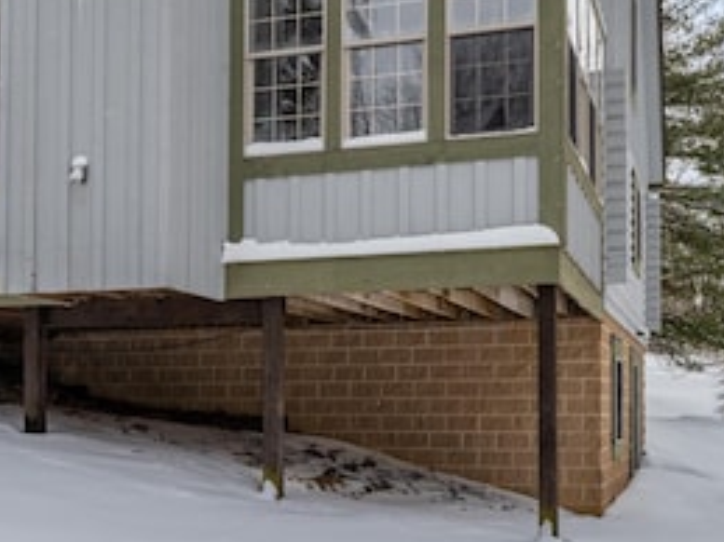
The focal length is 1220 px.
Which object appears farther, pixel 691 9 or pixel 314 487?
pixel 691 9

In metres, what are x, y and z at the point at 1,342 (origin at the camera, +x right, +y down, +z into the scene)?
(-3.57, 0.71, 11.97)

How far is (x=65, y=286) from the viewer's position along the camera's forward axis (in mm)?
8530

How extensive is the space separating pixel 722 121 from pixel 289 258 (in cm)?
1241

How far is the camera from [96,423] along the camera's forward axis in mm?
10405

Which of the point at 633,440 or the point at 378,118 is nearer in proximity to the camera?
the point at 378,118

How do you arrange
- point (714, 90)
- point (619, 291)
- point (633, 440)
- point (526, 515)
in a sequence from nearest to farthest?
point (526, 515), point (619, 291), point (633, 440), point (714, 90)

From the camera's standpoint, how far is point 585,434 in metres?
10.4

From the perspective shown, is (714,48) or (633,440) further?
(714,48)

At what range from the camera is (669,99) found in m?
18.9

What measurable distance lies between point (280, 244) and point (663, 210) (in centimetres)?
1195

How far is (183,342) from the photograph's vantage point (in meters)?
11.4

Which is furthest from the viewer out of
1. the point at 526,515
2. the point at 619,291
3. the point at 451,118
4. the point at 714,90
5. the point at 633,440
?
the point at 714,90

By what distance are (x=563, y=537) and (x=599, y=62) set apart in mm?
4179

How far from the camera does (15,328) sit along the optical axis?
11.6 m

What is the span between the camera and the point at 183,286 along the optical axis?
8308mm

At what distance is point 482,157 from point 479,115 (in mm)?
291

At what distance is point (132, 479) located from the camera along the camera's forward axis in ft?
26.5

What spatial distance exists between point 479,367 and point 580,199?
2159mm

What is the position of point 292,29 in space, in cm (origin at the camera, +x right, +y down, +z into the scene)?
(-50, -173, 862)

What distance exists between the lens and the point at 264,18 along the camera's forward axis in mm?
8697

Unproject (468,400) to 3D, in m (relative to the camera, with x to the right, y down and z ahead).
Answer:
(0.91, 1.12, 10.74)

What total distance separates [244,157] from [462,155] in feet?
5.21
